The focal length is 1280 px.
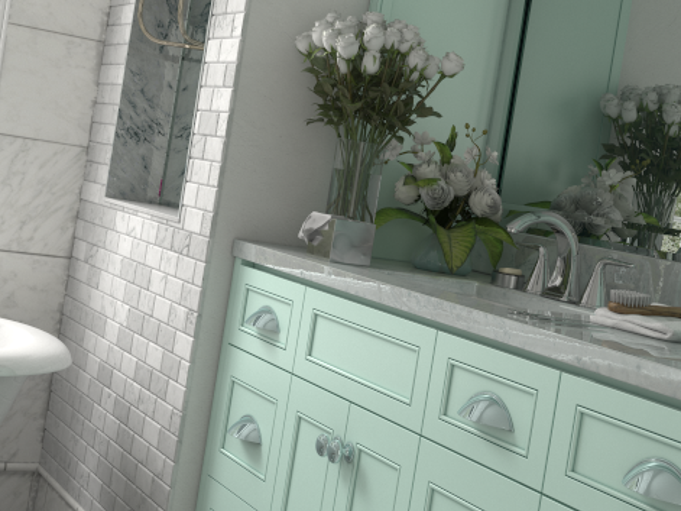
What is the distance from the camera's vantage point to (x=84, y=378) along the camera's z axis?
4.20 m

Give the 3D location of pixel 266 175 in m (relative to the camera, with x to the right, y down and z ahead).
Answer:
(-0.20, -0.21, 3.47)

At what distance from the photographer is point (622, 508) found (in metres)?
1.99

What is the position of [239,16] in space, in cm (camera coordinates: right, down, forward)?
(-27, -63, 340)

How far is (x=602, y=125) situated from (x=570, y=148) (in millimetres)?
134

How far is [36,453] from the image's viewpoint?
4526mm

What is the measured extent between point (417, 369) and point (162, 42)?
6.03 ft

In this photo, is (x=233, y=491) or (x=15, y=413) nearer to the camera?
(x=233, y=491)

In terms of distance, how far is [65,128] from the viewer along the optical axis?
4425mm

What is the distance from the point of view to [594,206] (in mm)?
3257

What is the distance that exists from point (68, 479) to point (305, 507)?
152 cm

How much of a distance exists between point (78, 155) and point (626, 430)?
2.86m

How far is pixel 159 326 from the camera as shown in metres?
3.66

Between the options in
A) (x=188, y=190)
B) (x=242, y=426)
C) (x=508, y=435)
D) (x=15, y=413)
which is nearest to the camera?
(x=508, y=435)

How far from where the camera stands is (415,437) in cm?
255

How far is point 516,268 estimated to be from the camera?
351 cm

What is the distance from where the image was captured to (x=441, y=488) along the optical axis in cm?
245

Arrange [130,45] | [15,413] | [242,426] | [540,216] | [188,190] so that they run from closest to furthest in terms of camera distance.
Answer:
[540,216], [242,426], [188,190], [130,45], [15,413]

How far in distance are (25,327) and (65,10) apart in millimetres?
1151

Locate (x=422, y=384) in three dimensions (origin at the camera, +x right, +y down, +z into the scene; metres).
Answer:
(0.16, 0.25, 2.55)

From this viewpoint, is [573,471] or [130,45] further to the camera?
[130,45]

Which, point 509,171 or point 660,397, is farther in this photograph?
point 509,171

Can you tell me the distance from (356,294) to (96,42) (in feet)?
6.60
